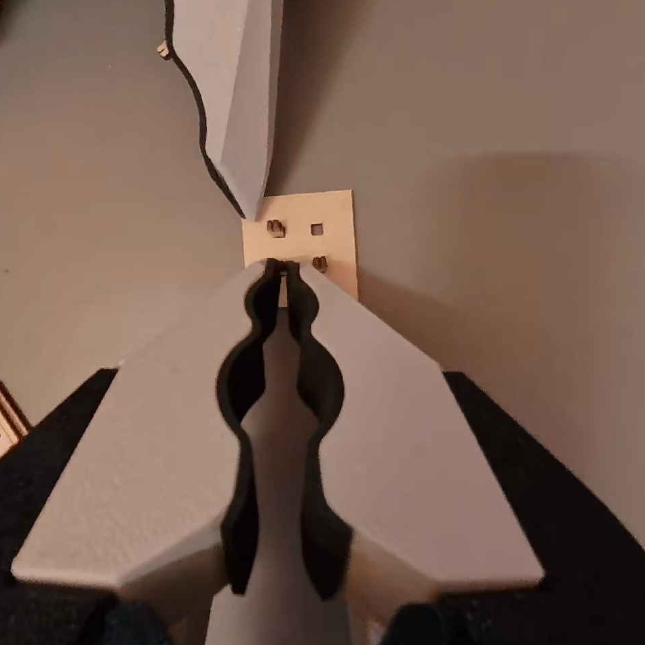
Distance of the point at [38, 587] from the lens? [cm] About 6.1 cm.
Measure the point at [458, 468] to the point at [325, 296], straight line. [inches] About 2.0 in.
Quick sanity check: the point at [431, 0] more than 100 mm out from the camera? Yes.
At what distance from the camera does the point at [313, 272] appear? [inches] About 5.0 in.
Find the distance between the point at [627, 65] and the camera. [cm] About 16.1 cm.
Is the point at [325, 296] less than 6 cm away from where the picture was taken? No.
